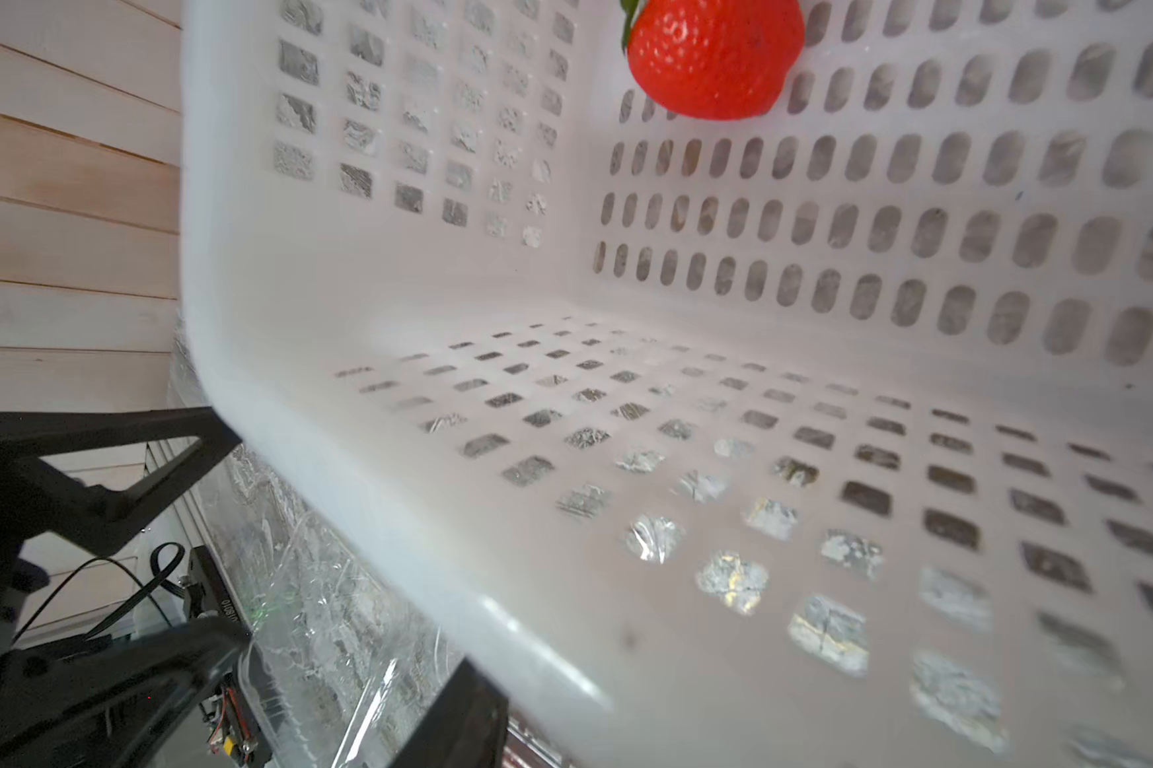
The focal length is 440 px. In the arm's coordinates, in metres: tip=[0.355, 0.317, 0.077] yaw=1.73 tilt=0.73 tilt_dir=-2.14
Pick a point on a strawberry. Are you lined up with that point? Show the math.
Strawberry: at (711, 53)
Spot straight below the gripper: (716, 555)
Offset right in the picture ≈ 0.012 m
Offset up in the picture ≈ 0.130 m
Picture right, in the arm's axes = (cos(yaw), sin(yaw)) = (cos(1.73), sin(1.73)) = (-0.159, 0.987)
Picture up, in the arm's axes = (-sin(yaw), cos(yaw)) = (-0.987, -0.159)
Move = offset right × picture right + offset up × picture up = 0.012 × (-0.159, 0.987) + 0.130 × (-0.987, -0.159) = (-0.130, -0.009) m
Goal = tip + move = (0.355, 0.317) + (-0.130, -0.009) = (0.225, 0.308) m
Distance to move = √((-0.130)² + (-0.009)²) = 0.130 m
Lined up (within 0.02 m)? 0.130 ≥ 0.02, so no
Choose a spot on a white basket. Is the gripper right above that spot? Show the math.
White basket: at (1054, 350)
Spot straight below the gripper: (716, 555)
Offset right in the picture ≈ 0.081 m
Offset up in the picture ≈ 0.060 m
Picture right, in the arm's axes = (cos(yaw), sin(yaw)) = (cos(1.73), sin(1.73)) = (-0.159, 0.987)
Picture up, in the arm's axes = (-sin(yaw), cos(yaw)) = (-0.987, -0.159)
Move = offset right × picture right + offset up × picture up = 0.081 × (-0.159, 0.987) + 0.060 × (-0.987, -0.159) = (-0.072, 0.070) m
Goal = tip + move = (0.355, 0.317) + (-0.072, 0.070) = (0.283, 0.387) m
Distance to move = √((-0.072)² + 0.070²) = 0.100 m
Lined up (within 0.02 m)? 0.100 ≥ 0.02, so no
